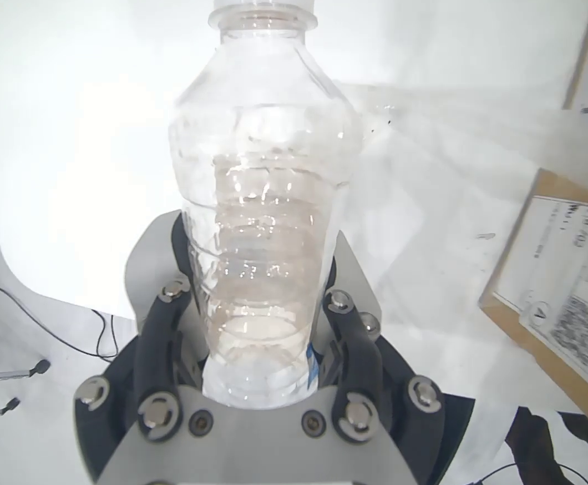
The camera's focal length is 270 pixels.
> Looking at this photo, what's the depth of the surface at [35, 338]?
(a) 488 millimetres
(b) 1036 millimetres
b
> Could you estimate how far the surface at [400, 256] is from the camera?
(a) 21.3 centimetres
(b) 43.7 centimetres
a
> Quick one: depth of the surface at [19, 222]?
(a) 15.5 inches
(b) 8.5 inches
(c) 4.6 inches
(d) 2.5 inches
b
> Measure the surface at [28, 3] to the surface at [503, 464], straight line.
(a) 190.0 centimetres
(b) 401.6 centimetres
a
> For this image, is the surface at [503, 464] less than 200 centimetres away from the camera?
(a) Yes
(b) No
a
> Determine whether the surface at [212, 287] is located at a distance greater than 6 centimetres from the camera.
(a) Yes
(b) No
a
